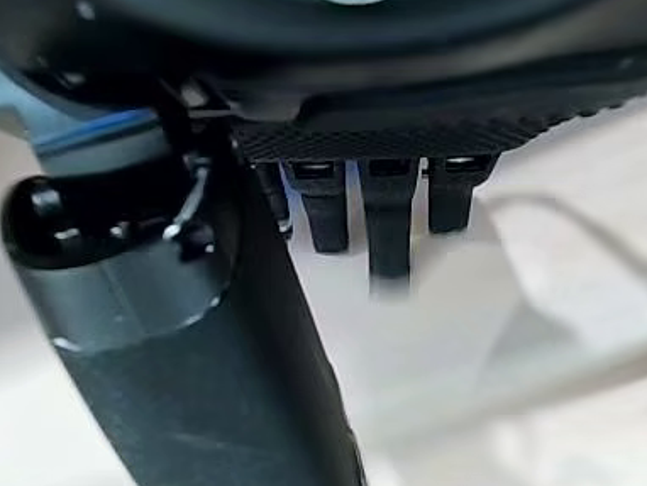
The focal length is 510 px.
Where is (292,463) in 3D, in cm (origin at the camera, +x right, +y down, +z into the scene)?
(-0.4, 3.0, 6.7)

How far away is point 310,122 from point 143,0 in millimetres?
23

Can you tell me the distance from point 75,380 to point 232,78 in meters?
0.04

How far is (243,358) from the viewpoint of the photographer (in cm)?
5.9

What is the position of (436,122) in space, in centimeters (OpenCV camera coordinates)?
(1.4, -1.5, 6.6)

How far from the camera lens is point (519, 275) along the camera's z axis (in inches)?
6.02

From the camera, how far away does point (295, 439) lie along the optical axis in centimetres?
6.6

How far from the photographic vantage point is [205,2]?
0.05m

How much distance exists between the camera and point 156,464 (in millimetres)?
64

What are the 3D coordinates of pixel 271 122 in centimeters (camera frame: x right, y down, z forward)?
(-0.6, -1.4, 6.5)

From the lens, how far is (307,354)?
6.8 cm

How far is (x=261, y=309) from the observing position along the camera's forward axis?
0.198 feet

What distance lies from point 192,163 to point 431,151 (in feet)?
0.12

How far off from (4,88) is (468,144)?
58mm

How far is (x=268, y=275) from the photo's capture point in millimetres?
62

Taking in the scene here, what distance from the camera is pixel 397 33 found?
5.0cm
